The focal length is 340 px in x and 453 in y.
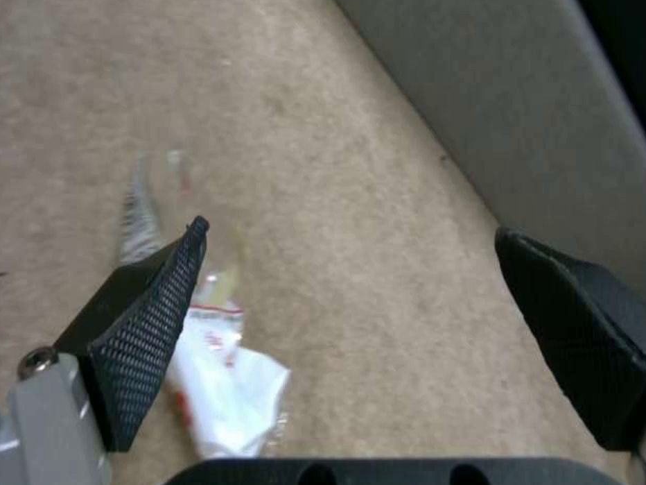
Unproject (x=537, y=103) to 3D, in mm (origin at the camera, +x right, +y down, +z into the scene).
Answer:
(241, -118, 372)

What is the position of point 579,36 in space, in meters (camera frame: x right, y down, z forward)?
(0.247, -0.149, 0.318)

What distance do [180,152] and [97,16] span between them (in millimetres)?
78

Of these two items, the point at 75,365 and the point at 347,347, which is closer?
the point at 75,365

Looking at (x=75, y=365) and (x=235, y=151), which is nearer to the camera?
(x=75, y=365)

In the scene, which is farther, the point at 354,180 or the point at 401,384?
the point at 354,180

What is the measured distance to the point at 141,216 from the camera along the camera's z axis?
0.181 m

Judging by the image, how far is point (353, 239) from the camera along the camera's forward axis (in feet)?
0.936

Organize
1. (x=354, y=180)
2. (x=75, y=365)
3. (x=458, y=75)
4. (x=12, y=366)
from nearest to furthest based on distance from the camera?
(x=75, y=365), (x=12, y=366), (x=354, y=180), (x=458, y=75)

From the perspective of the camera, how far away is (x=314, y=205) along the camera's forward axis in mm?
270

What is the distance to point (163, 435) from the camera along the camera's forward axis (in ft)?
0.509

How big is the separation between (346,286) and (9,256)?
7.62 inches

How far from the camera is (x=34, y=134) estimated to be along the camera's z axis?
6.38 inches

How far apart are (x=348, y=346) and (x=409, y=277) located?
0.102m

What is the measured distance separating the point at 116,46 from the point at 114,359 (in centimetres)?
19.2

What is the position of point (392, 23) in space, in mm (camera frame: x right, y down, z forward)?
(82, -193, 394)

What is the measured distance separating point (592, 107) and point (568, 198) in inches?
3.99

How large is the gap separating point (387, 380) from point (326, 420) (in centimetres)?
6.4

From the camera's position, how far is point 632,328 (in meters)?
0.071

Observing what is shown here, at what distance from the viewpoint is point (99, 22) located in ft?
0.669

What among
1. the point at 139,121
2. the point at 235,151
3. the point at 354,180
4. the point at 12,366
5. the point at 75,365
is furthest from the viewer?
the point at 354,180

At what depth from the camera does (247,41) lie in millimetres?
285

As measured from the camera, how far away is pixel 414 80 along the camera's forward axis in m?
0.423
